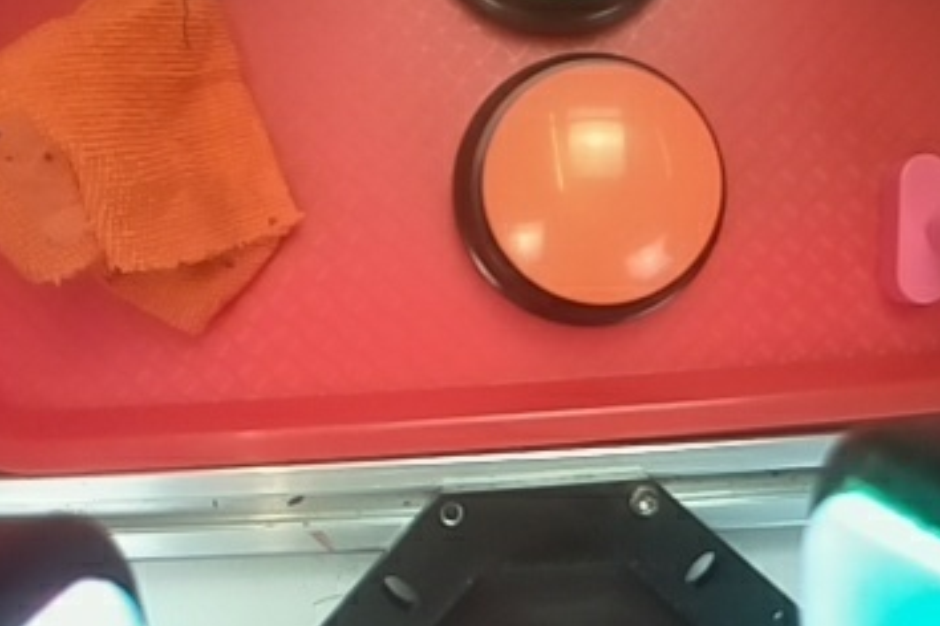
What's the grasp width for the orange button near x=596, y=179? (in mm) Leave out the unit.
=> 80
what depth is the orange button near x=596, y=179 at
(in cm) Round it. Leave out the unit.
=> 26
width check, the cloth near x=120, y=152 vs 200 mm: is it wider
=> no
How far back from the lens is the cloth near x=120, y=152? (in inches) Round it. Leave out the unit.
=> 9
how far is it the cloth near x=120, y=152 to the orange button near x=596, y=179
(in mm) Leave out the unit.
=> 133
